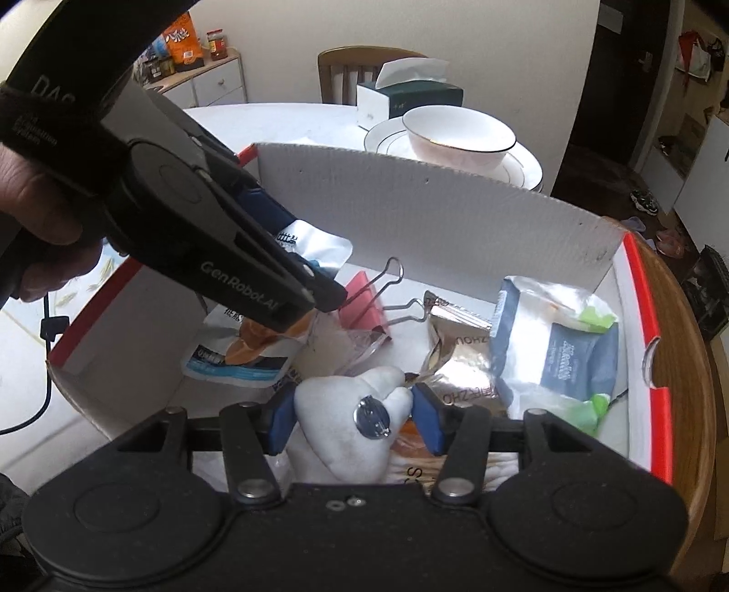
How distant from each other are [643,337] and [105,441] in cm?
35.4

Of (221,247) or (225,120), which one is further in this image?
(225,120)

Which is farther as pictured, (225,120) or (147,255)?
(225,120)

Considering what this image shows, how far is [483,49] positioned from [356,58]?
0.435 m

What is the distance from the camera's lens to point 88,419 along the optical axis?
0.311 ft

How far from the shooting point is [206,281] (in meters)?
0.095

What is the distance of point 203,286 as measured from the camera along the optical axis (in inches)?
3.77

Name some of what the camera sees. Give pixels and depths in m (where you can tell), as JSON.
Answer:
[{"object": "white plush toy", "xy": [351, 424], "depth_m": 0.121}, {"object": "clear bag", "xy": [360, 346]}, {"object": "pink binder clip", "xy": [365, 305], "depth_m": 0.235}]

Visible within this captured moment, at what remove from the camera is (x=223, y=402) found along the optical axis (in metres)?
0.216

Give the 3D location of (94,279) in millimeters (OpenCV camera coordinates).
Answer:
(-296, -36, 296)

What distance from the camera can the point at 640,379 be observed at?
0.119m

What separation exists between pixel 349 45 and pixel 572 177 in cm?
172.1

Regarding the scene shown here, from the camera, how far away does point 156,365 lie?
0.192 metres

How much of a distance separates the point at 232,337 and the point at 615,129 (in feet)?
10.144

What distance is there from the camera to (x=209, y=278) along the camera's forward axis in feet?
0.312

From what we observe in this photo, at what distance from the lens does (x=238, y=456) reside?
66mm

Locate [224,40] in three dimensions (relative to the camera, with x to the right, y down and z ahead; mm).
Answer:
(-531, -1087, 957)

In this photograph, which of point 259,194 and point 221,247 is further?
point 259,194
